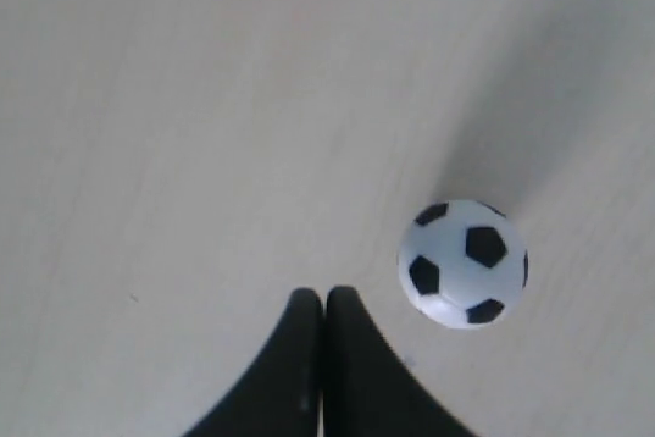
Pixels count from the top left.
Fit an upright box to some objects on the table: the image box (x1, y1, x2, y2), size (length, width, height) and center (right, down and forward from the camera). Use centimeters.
- black and white soccer ball: [398, 200, 528, 328]; [3.1, 3.1, 3.6]; [3.6, 0.8, 16.9] cm

